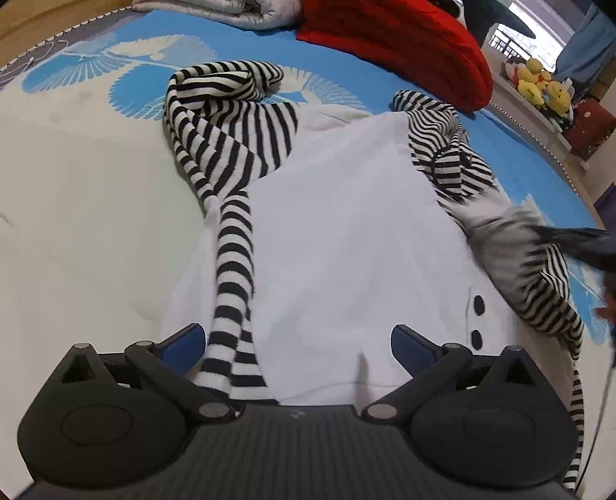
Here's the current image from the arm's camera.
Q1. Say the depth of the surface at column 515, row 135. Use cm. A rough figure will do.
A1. 78 cm

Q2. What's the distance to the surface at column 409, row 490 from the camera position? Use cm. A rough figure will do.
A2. 3 cm

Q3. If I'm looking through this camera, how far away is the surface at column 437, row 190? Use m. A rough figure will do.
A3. 0.35 m

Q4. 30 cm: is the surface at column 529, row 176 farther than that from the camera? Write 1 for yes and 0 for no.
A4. 1

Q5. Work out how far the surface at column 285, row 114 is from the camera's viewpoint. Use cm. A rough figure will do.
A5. 34 cm

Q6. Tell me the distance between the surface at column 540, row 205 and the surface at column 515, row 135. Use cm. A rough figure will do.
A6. 47 cm

